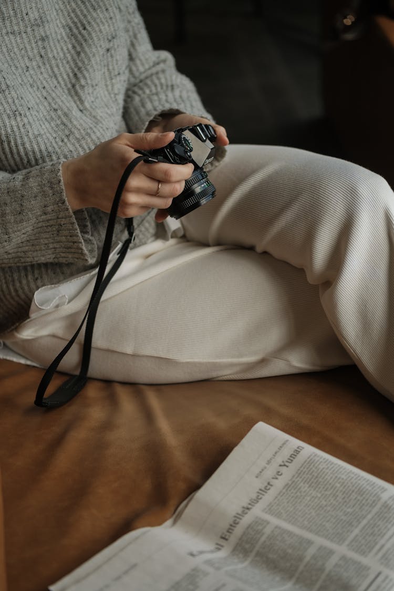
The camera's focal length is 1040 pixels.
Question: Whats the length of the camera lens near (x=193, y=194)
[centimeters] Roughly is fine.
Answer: 6 cm

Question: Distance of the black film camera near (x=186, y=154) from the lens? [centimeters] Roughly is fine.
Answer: 110 cm

